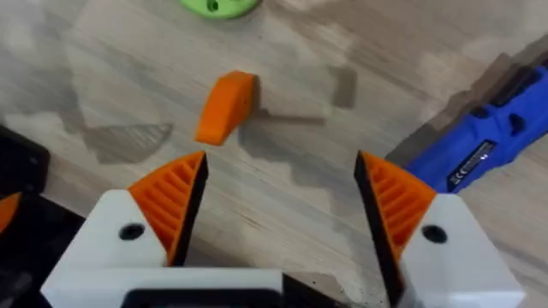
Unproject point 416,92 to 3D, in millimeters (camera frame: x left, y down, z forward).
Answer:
(-124, -51, 280)

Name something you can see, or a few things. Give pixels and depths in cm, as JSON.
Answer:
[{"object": "stubby blue-handled screwdriver", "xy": [484, 154], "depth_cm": 24.1}]

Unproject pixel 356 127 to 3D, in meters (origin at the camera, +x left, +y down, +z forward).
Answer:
(-0.075, -0.021, 0.299)

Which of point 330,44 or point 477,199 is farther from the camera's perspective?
point 477,199

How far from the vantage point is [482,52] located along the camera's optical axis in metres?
0.260

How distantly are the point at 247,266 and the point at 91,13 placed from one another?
0.318 m

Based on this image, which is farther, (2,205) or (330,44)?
(330,44)

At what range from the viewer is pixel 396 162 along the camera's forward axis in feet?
1.003

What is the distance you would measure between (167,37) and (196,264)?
27.1 centimetres

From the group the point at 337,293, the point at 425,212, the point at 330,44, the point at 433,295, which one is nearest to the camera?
the point at 433,295

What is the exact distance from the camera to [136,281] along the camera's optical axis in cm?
9.5

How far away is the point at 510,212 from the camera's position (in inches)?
12.05

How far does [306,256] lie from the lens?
1.189 feet

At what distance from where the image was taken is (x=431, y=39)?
26.2 centimetres

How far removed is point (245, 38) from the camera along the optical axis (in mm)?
283

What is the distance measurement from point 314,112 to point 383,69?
7.1 cm

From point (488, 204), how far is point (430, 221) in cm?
24.1

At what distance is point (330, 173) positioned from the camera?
0.320 m
